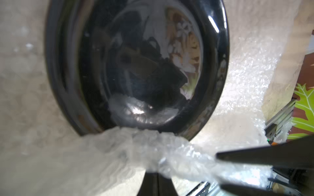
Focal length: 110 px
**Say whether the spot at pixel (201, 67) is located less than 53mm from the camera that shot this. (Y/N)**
N

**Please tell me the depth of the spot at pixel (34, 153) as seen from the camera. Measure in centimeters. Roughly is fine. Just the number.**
8

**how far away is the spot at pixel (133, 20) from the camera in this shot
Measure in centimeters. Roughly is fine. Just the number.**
8

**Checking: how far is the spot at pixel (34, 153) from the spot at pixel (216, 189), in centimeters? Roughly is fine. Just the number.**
32

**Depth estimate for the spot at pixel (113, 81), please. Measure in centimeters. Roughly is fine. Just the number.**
8

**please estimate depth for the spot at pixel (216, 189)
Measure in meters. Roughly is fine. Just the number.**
0.24

